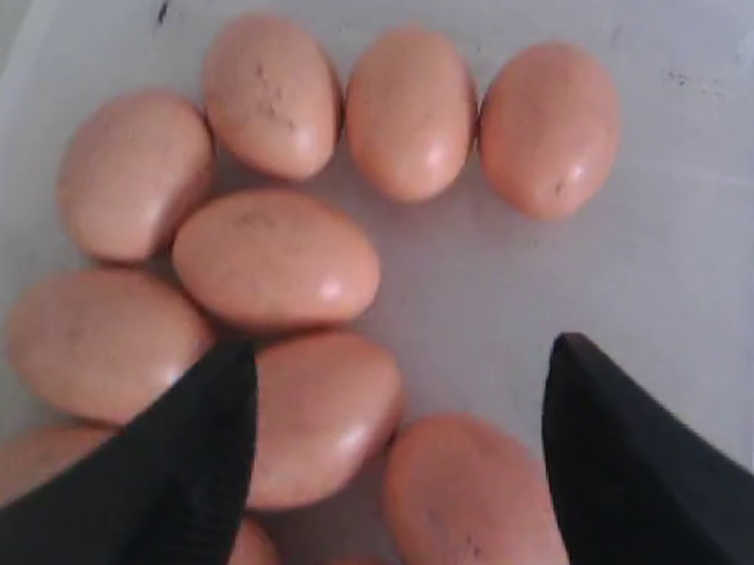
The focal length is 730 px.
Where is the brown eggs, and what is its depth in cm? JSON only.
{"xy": [275, 260], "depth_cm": 19.6}
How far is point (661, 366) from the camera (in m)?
0.233
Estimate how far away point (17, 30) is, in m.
0.269
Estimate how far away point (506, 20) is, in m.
0.277
